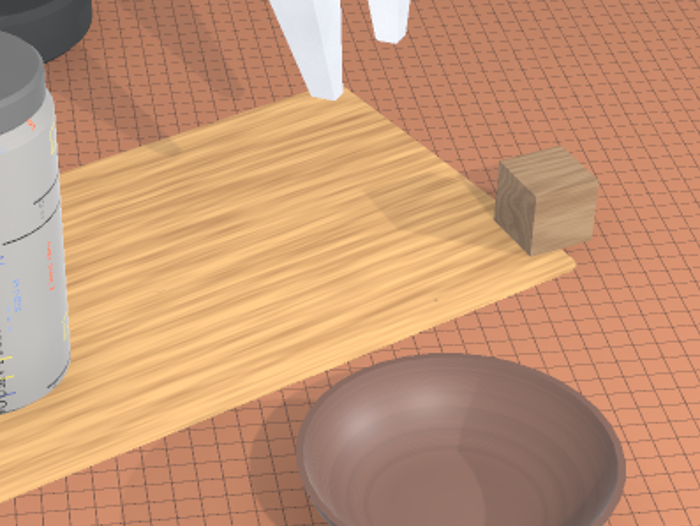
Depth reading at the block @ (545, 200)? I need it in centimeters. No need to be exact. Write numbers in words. ninety-three centimetres
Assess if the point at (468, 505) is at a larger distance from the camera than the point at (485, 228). no
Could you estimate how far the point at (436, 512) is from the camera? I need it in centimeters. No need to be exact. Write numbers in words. seventy-nine centimetres
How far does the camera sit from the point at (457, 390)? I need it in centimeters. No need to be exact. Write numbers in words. eighty-three centimetres
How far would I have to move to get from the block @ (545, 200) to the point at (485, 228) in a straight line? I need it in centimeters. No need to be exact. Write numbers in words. four centimetres
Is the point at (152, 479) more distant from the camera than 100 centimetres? no
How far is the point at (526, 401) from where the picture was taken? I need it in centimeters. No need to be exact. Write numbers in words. eighty-two centimetres
